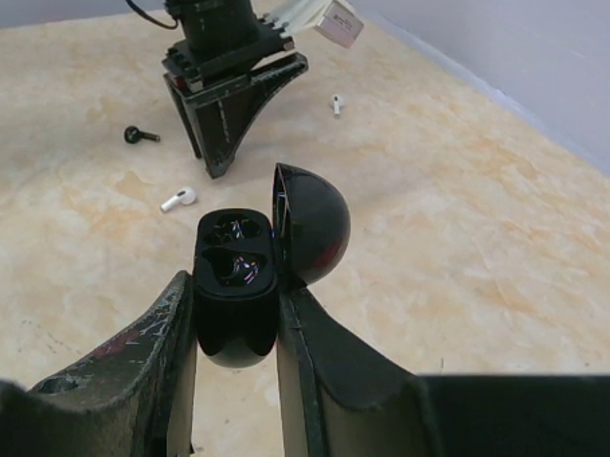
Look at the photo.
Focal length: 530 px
Query: Depth of pixel 543,364 from the viewer? I need it in cm.
Result: 39 centimetres
Query: Depth of pixel 520,117 from the viewer? I need it in cm.
Result: 65 centimetres
Query: Depth of pixel 507,104 from the viewer? I need it in cm.
Result: 67 centimetres
Query: Depth of pixel 403,79 from the viewer? I need it in cm.
Result: 67 centimetres
Query: Depth of pixel 359,156 from the viewer? I need it in cm.
Result: 53 centimetres
Query: Depth of pixel 237,214 from the viewer? I need it in cm.
Result: 15 centimetres
